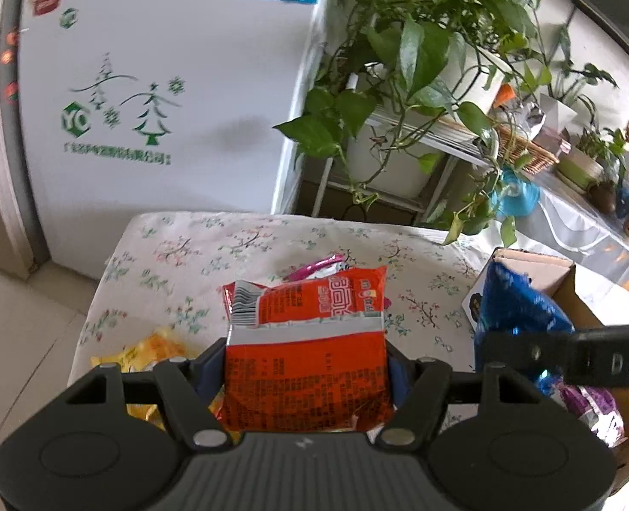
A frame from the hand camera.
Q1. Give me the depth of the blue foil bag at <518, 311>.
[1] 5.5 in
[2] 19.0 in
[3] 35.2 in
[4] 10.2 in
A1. 1

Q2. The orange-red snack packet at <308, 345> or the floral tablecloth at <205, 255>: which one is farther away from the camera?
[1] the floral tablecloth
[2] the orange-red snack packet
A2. 1

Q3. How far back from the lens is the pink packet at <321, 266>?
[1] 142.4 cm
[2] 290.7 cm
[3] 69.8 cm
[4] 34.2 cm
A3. 4

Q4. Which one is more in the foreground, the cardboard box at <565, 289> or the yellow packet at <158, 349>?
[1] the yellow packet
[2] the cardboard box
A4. 1

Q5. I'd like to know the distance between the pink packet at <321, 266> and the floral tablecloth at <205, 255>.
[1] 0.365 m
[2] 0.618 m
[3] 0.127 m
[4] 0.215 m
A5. 3

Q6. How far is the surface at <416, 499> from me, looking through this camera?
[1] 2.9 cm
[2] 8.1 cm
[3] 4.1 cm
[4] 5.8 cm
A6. 3

